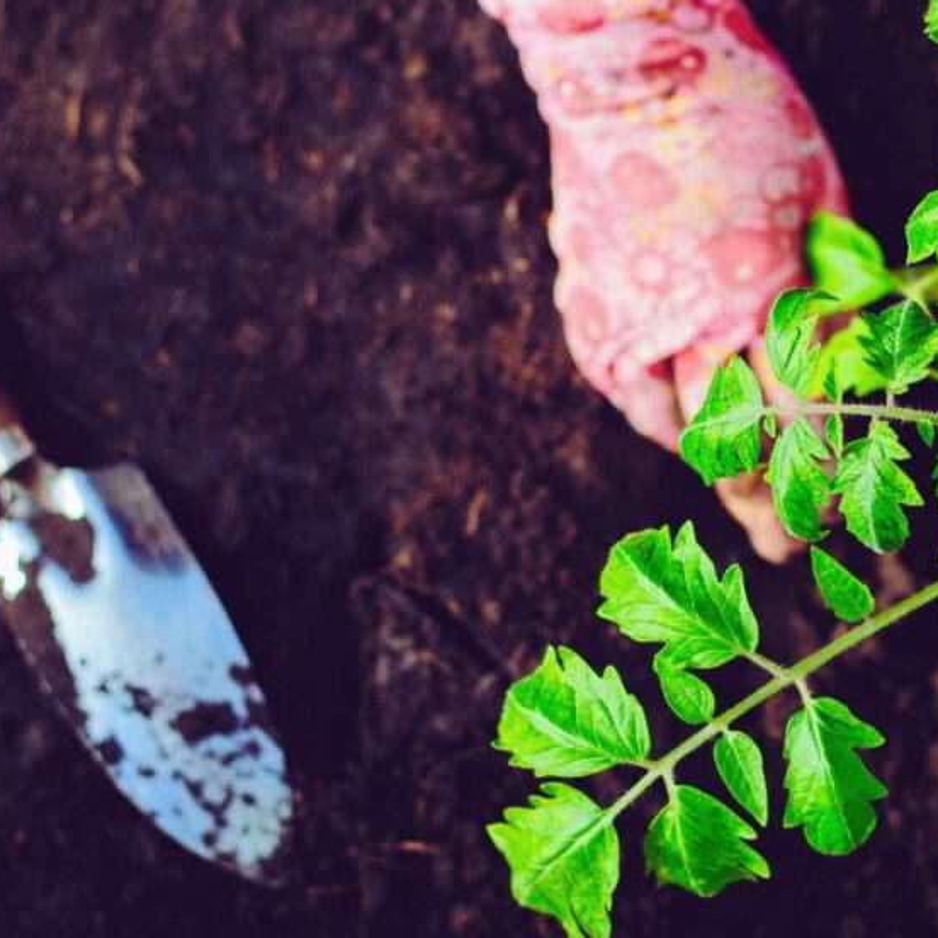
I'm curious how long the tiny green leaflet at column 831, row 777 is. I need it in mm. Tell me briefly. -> Estimated 46 millimetres.
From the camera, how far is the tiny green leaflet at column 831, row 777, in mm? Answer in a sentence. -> The camera is 675 millimetres from the tiny green leaflet at column 831, row 777.
